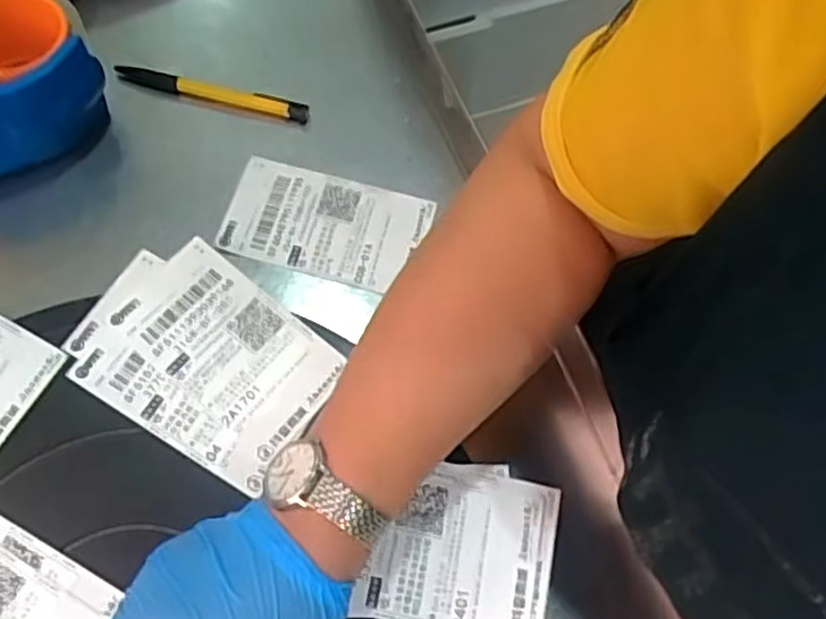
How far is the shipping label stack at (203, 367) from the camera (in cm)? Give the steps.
Opposite edges: (106, 290), (302, 431)
Physical span across the view ≈ 13.8 cm
Span in the image = √((302 − 106)² + (431 − 290)²) = 241 px
Focal length ≈ 730 px
Depth = focal length × physical span / span in the image = 730 × 13.8 / 241 = 41.8 cm
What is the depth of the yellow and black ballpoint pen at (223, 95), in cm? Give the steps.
Opposite edges: (114, 69), (309, 115)
Physical span across the view ≈ 14.1 cm
Span in the image = √((309 − 114)² + (115 − 69)²) = 200 px
Depth = focal length × physical span / span in the image = 730 × 14.1 / 200 = 51.5 cm
